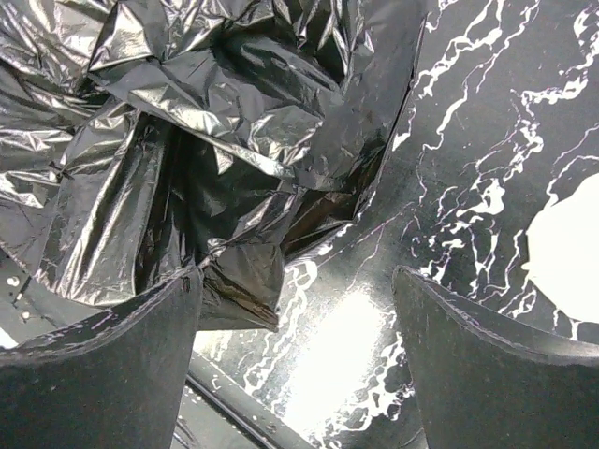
The trash bag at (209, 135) is positioned to the gripper's left.
For the fingertips to be even with the trash bag, the arm must advance 4 cm.
